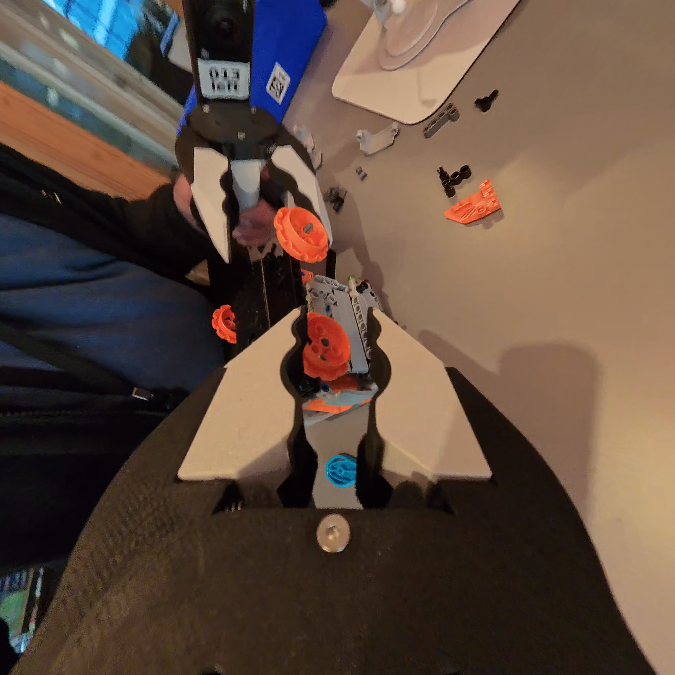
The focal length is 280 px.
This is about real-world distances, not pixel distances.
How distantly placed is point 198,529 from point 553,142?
291 millimetres

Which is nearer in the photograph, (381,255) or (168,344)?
(381,255)

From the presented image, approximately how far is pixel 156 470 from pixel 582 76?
0.330 m

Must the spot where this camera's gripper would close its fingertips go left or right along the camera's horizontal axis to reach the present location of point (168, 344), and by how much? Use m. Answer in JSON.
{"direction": "left", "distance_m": 0.210}

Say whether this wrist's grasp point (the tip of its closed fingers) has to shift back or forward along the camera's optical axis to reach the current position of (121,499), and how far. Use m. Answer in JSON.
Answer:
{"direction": "back", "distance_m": 0.095}

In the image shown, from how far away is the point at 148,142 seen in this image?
364.9cm

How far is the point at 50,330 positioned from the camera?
0.280 m

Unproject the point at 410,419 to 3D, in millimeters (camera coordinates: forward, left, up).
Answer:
(75, -19, -22)

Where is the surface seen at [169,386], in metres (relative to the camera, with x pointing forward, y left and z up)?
(0.333, 0.197, -0.058)

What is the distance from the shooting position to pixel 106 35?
3.966 metres

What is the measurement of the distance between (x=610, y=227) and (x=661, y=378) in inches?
3.58

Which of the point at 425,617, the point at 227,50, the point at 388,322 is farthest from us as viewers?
the point at 227,50

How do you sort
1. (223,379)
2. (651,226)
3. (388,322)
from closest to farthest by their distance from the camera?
1. (223,379)
2. (388,322)
3. (651,226)

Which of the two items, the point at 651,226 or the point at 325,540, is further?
the point at 651,226

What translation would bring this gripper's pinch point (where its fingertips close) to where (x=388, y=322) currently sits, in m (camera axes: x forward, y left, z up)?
(-0.035, -0.021, -0.009)

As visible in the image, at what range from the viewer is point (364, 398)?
0.221 meters

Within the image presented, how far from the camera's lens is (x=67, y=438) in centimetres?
25.9

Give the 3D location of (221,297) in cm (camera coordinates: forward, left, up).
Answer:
(46.6, 19.1, 6.5)

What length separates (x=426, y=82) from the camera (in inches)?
11.37

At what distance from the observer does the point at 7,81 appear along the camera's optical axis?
2727mm

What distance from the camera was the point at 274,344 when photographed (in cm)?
10.4

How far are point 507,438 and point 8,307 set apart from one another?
40.7cm

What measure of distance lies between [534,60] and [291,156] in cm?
20.6

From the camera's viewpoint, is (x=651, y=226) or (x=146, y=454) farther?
(x=651, y=226)

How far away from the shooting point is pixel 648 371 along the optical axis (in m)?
0.147

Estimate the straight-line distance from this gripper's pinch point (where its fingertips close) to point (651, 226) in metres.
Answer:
0.182
